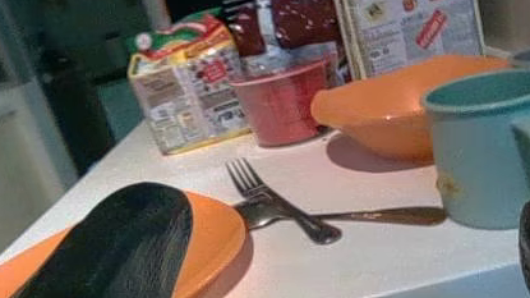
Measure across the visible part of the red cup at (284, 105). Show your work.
Real size ≈ 7.8 cm
Edge pixels: (278, 73), (293, 142)
Size in pixels = √((293 - 278)² + (142 - 73)²) = 71 px
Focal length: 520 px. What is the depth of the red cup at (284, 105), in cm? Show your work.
Distance from the camera = focal length · real size / size in pixels = 520 · 7.8 / 71 = 57.1 cm
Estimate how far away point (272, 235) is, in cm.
37.1
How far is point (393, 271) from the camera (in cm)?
29.5
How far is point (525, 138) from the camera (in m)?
0.27
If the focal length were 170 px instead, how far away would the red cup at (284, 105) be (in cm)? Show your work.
Distance from the camera = focal length · real size / size in pixels = 170 · 7.8 / 71 = 18.7 cm
